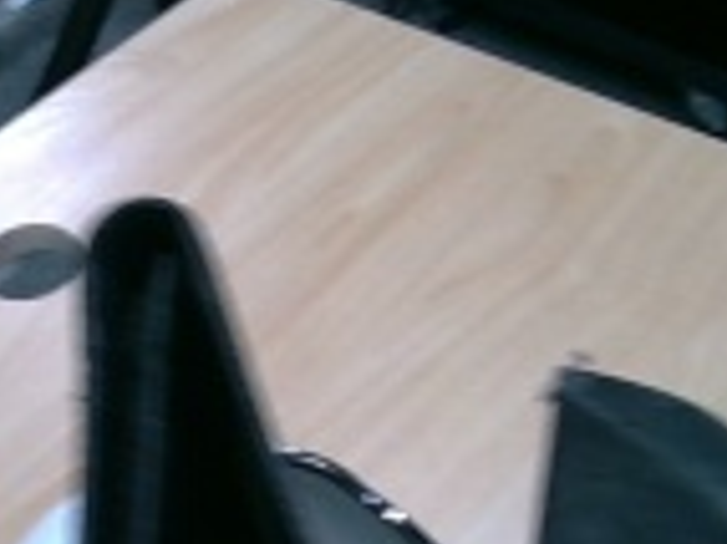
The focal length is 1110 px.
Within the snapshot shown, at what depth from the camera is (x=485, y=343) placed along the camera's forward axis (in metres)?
0.46

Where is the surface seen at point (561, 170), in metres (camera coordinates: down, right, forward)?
(-0.044, 0.085, 0.540)

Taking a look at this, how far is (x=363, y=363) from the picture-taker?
1.487 ft

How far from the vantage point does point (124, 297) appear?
0.18 metres

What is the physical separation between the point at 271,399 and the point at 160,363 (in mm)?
266

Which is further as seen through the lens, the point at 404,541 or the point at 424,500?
the point at 424,500

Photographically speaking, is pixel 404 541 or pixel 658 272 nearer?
pixel 404 541

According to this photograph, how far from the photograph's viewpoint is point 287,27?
0.62 m

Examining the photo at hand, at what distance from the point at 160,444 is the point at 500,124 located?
1.370 feet

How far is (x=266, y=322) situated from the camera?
466mm

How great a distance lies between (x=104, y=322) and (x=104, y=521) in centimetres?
3.6

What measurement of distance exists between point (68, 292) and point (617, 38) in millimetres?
1116

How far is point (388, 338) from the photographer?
46.3cm

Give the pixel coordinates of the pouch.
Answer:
[190,541]

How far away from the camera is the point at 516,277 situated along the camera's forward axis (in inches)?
19.30

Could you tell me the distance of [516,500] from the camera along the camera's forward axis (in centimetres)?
41.2

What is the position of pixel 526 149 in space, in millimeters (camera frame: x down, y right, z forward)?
(-55, 70, 549)

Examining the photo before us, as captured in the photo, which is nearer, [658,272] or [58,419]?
[58,419]
